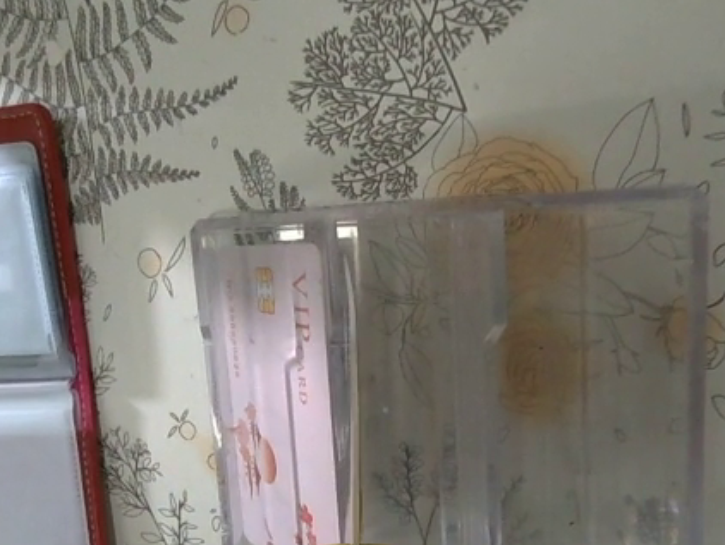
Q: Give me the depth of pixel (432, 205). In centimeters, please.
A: approx. 18.2 centimeters
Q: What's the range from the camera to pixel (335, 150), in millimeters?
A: approx. 187 millimeters
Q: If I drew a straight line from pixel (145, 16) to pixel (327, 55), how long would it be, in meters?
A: approx. 0.055 meters
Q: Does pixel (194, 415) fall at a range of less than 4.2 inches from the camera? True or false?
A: false
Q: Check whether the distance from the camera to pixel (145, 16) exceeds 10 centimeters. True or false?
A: true
